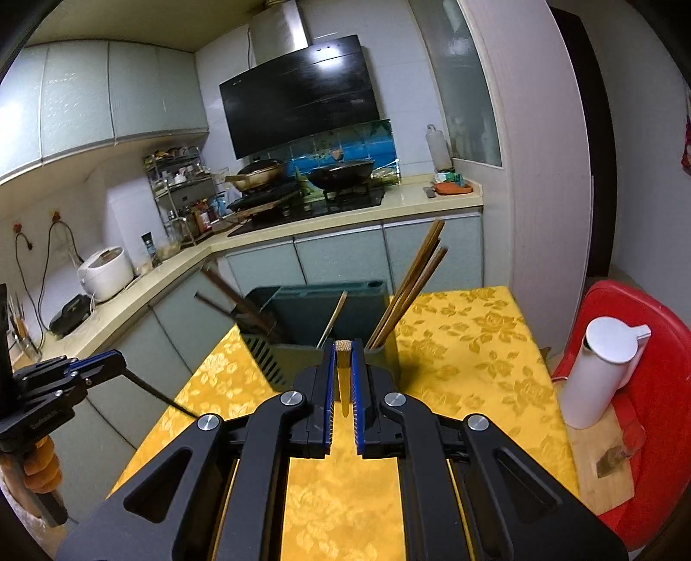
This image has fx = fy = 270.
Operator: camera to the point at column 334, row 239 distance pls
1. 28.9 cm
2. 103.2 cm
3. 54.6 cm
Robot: 2. 103.2 cm
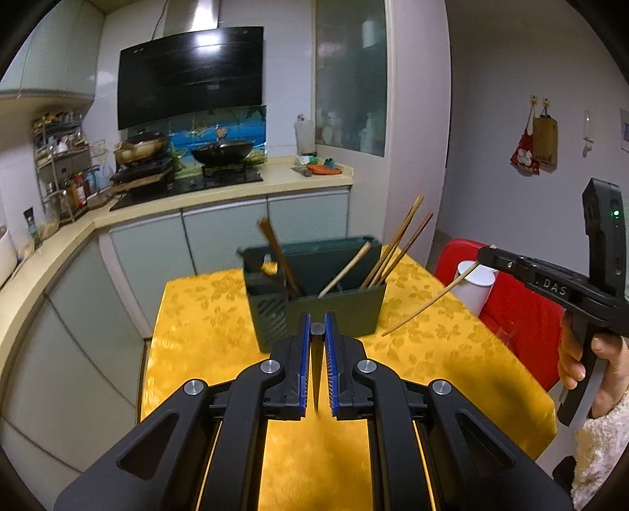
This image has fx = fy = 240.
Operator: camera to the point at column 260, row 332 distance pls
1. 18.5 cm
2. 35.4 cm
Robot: 2. 35.4 cm
